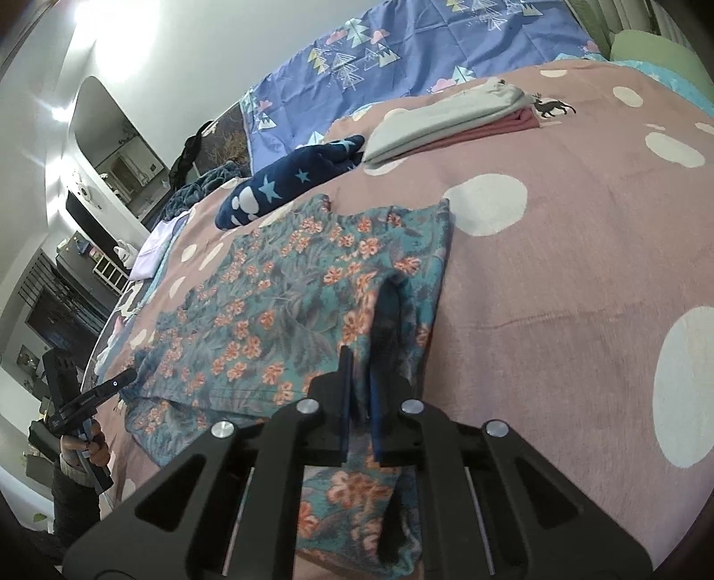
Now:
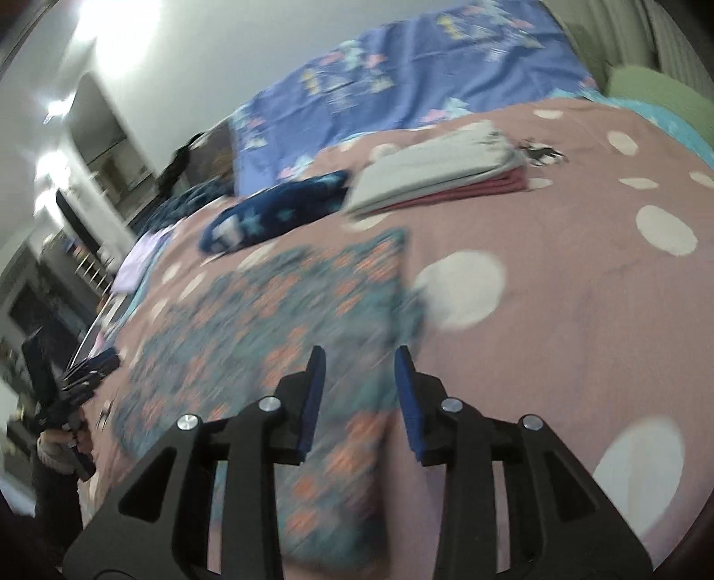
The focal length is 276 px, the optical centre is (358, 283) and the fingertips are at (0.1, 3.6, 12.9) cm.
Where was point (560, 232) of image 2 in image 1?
[575, 151]
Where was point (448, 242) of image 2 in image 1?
[468, 169]
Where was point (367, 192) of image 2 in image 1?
[385, 139]
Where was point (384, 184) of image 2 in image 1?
[401, 131]
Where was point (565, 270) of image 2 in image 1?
[584, 178]
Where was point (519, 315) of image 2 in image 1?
[548, 216]
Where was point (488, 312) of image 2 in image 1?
[516, 216]
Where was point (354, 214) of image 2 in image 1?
[373, 162]
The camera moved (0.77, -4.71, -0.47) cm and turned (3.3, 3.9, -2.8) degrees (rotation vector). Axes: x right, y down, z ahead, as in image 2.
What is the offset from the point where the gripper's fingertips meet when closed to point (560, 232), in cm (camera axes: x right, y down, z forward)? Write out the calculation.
In image 1: (575, 151)
Lens distortion: too large to triangulate
Depth by eye ≈ 17.1 cm
Right of the camera ≈ 15.9 cm
Down from the camera ≈ -4.0 cm
Offset = (right, down, depth) - fingertips = (15.9, -4.0, 17.1) - (0.1, 3.6, 12.9) = (15.8, -7.6, 4.2) cm
Between the fingers? no
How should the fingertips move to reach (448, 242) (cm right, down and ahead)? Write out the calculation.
In image 1: (468, 169)
Lens distortion: too large to triangulate
Depth by eye ≈ 22.9 cm
Right of the camera ≈ 7.9 cm
Down from the camera ≈ -3.6 cm
Offset = (right, down, depth) - fingertips = (7.9, -3.6, 22.9) - (0.1, 3.6, 12.9) = (7.8, -7.2, 10.0) cm
Between the fingers? no
